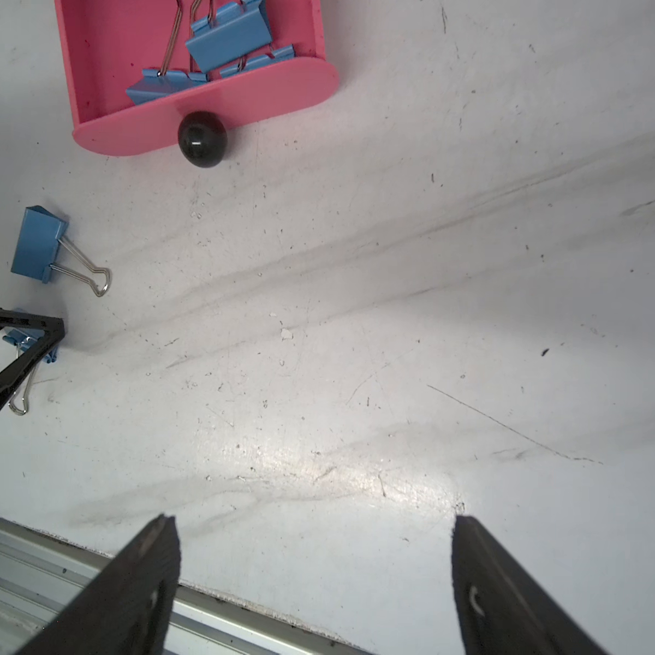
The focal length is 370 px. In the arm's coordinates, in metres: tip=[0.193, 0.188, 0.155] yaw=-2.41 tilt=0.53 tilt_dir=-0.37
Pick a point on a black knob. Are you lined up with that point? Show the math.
Black knob: pixel (202, 132)
Going straight down, the gripper lands at: (375, 416)
Gap right in the picture ≈ -0.102 m
Gap up in the picture ≈ 0.162 m
Picture right, in the arm's axes = (cos(yaw), sin(yaw)) = (cos(-2.41), sin(-2.41)) = (-0.744, -0.668)
Picture up, in the arm's axes = (-sin(yaw), cos(yaw)) = (0.668, -0.744)
Move = gap right × picture right + gap up × picture up = -0.102 × (-0.744, -0.668) + 0.162 × (0.668, -0.744) = (0.184, -0.052) m
Goal = tip + move = (0.193, 0.188) + (0.184, -0.052) = (0.377, 0.136) m
Length of the move = √(0.184² + (-0.052)²) = 0.191 m
Lined up (within 0.02 m)? 0.191 ≥ 0.02, so no
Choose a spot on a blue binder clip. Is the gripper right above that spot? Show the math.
Blue binder clip: pixel (42, 233)
Going straight down, the gripper lands at: (375, 416)
Gap right in the picture ≈ -0.251 m
Gap up in the picture ≈ 0.117 m
Picture right, in the arm's axes = (cos(yaw), sin(yaw)) = (cos(-2.41), sin(-2.41)) = (-0.744, -0.668)
Picture up, in the arm's axes = (-sin(yaw), cos(yaw)) = (0.668, -0.744)
Move = gap right × picture right + gap up × picture up = -0.251 × (-0.744, -0.668) + 0.117 × (0.668, -0.744) = (0.265, 0.081) m
Goal = tip + move = (0.193, 0.188) + (0.265, 0.081) = (0.458, 0.269) m
Length of the move = √(0.265² + 0.081²) = 0.277 m
Lined up (within 0.02 m)? 0.277 ≥ 0.02, so no
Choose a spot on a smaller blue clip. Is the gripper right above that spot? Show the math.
Smaller blue clip: pixel (155, 85)
Going straight down, the gripper lands at: (375, 416)
Gap right in the picture ≈ -0.145 m
Gap up in the picture ≈ 0.202 m
Picture right, in the arm's axes = (cos(yaw), sin(yaw)) = (cos(-2.41), sin(-2.41)) = (-0.744, -0.668)
Picture up, in the arm's axes = (-sin(yaw), cos(yaw)) = (0.668, -0.744)
Move = gap right × picture right + gap up × picture up = -0.145 × (-0.744, -0.668) + 0.202 × (0.668, -0.744) = (0.243, -0.053) m
Goal = tip + move = (0.193, 0.188) + (0.243, -0.053) = (0.436, 0.135) m
Length of the move = √(0.243² + (-0.053)²) = 0.249 m
Lined up (within 0.02 m)? 0.249 ≥ 0.02, so no
